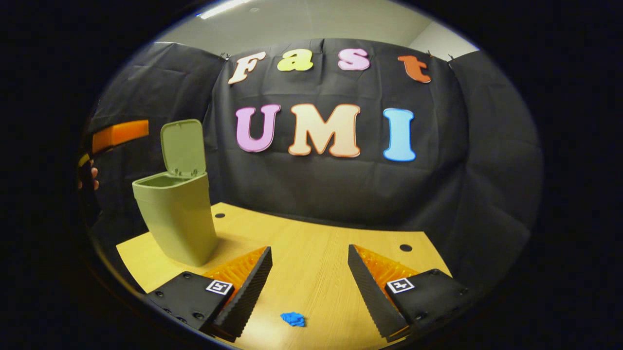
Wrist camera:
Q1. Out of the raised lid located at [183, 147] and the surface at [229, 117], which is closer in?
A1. The raised lid located at [183, 147] is nearer.

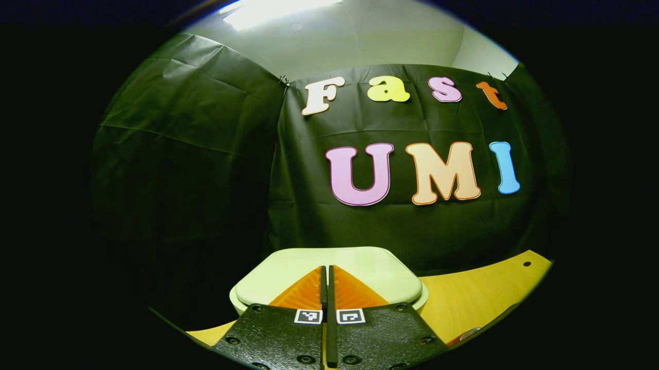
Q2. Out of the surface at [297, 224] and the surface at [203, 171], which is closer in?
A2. The surface at [203, 171] is nearer.

